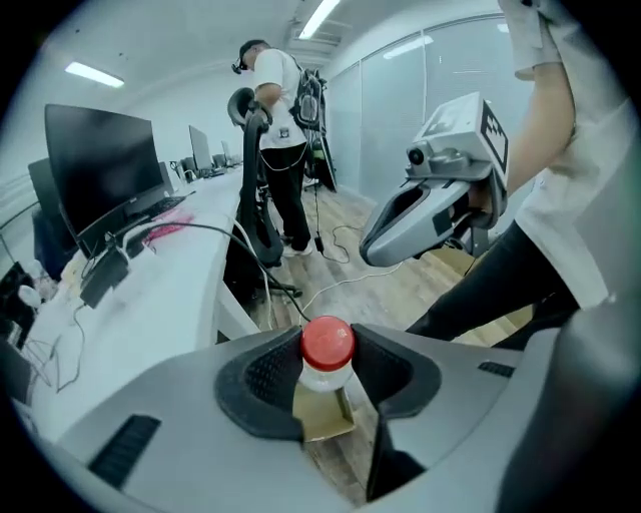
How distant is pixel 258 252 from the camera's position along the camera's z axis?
63.1 cm

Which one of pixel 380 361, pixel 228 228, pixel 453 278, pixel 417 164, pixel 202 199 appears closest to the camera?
pixel 380 361

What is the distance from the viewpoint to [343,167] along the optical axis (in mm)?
2850

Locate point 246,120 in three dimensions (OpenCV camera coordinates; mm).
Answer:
(-254, -448, 377)

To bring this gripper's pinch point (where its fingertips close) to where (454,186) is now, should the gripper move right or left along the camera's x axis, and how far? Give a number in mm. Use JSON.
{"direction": "right", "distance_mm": 99}

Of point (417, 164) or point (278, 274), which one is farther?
point (278, 274)

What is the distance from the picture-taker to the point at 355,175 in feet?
8.587

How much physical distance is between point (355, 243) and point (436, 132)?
1427 mm

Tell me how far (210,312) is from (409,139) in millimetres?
2307

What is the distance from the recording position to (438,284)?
3.410 ft

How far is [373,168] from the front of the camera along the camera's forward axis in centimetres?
216.6

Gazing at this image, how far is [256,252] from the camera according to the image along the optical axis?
2.024 feet

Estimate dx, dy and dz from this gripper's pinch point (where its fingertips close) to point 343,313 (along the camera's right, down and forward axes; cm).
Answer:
(12.2, 32.5, 81.5)

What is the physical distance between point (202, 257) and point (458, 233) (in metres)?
0.328

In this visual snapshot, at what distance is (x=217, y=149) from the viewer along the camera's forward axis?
7.667ft

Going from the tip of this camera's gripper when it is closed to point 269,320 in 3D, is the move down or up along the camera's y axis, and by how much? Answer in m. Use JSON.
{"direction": "down", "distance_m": 0.372}

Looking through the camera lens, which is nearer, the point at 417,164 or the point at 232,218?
the point at 417,164

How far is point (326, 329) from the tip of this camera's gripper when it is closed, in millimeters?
22

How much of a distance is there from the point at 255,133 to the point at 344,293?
1007 mm

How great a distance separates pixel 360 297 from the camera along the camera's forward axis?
1.016m

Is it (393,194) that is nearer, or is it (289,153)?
(393,194)

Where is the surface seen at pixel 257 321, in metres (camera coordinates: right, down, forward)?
(-0.419, 0.435, 0.888)

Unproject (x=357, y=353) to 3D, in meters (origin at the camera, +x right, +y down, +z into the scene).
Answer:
(0.022, 0.063, 0.084)

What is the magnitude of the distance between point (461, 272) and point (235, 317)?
165.2 centimetres

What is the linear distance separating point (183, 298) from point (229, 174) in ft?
4.327

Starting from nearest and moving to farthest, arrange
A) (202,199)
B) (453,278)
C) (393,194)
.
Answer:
(393,194)
(202,199)
(453,278)

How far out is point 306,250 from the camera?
1.442 m
